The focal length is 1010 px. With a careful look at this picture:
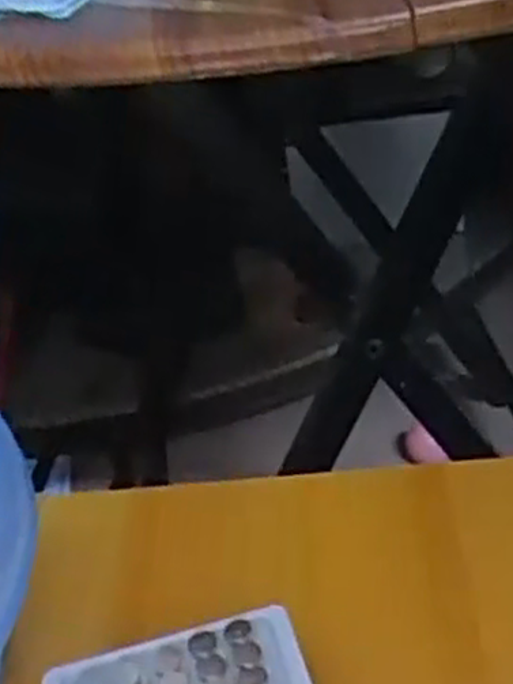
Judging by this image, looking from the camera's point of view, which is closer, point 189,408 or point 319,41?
point 319,41

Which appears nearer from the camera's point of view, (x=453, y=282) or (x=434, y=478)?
(x=434, y=478)

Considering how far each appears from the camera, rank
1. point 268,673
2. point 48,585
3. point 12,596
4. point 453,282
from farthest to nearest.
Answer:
point 453,282 > point 48,585 > point 268,673 > point 12,596

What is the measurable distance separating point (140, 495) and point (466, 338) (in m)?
0.855

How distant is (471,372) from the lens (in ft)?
4.261

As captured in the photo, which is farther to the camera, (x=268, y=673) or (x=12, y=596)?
(x=268, y=673)

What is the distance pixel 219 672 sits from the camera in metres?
0.387

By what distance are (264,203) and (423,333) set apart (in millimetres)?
297

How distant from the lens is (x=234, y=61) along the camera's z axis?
1.339 ft

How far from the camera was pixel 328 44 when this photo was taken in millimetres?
406

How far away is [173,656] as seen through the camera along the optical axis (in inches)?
15.60

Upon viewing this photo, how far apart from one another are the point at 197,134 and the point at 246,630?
709 mm

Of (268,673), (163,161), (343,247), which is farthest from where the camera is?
(343,247)

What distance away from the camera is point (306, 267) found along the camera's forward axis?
4.113 feet

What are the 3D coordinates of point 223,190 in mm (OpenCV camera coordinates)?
(-36, -169, 1123)

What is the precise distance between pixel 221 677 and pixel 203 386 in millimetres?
921

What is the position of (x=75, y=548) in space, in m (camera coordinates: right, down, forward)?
(-0.084, 0.096, 0.474)

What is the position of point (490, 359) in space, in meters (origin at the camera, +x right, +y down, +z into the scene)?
(0.295, 0.021, 1.280)

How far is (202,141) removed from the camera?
1040 mm

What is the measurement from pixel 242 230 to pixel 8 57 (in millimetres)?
786

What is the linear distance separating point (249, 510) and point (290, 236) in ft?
2.435

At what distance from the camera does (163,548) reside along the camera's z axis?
47.6cm

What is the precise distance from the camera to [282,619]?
1.335 ft
